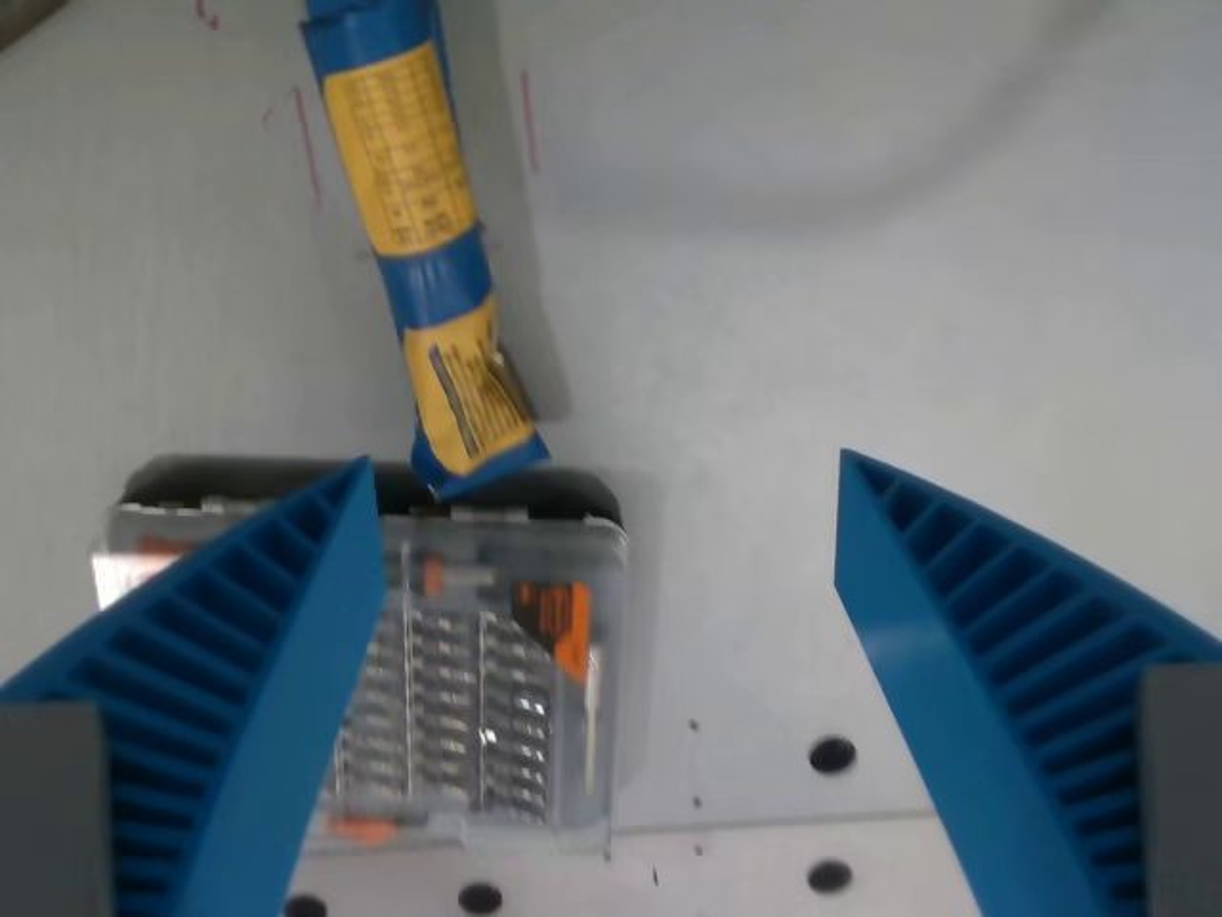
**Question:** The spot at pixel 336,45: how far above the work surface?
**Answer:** 3.3 centimetres.

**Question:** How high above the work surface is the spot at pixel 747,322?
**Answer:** 0.0 centimetres.

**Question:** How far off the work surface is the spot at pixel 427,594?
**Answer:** 2.1 centimetres.

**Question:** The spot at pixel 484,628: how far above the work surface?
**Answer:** 2.2 centimetres.

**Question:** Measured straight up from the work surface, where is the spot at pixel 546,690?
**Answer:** 2.4 centimetres.

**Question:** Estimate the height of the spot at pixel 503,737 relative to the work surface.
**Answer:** 2.3 centimetres.

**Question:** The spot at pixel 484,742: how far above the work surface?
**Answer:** 2.3 centimetres.

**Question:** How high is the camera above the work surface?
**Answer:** 35.1 centimetres.

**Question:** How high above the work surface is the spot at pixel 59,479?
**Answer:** 0.0 centimetres.

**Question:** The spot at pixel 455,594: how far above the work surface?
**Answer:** 2.1 centimetres.

